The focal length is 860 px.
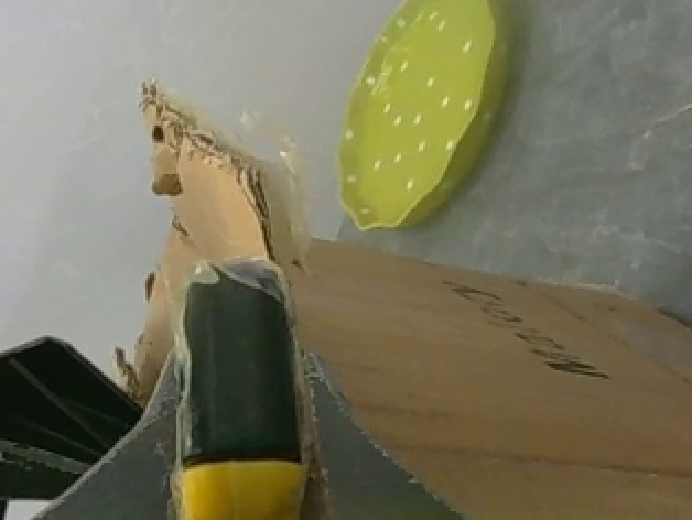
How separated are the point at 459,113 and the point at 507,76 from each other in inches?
1.59

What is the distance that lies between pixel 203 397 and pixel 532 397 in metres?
0.180

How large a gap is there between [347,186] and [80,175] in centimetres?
22.0

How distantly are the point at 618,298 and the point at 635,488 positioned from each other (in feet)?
0.603

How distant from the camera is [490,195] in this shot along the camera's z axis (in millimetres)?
540

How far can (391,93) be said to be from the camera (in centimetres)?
67.5

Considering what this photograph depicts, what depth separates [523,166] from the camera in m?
0.518

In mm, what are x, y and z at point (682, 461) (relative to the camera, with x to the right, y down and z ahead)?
(91, 55, 243)

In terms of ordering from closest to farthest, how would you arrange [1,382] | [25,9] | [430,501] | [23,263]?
1. [430,501]
2. [1,382]
3. [25,9]
4. [23,263]

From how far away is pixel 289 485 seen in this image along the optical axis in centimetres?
8.5

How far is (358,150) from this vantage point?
2.278 feet

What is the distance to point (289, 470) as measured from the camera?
0.288ft

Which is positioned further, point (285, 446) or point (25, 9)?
point (25, 9)

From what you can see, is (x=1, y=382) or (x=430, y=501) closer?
(x=430, y=501)

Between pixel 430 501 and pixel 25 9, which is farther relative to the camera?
pixel 25 9

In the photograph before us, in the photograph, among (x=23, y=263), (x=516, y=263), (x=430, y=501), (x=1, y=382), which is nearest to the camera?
(x=430, y=501)

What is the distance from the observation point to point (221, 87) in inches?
28.28

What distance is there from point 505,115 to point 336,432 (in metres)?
0.469

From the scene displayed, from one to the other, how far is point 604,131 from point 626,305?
4.31 inches

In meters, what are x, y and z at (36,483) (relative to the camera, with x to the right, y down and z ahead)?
(-0.079, 0.057, 0.214)

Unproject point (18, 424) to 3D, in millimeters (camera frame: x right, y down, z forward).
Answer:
(-93, 47, 238)

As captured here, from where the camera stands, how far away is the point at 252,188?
0.190 metres

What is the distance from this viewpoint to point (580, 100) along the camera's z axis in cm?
48.6
